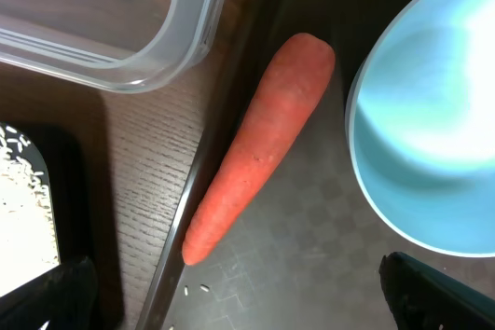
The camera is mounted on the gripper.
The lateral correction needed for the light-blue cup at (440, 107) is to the right.
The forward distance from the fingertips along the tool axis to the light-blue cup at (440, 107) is 3.5 inches.
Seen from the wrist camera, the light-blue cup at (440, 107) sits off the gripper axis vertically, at 1.1 inches up.
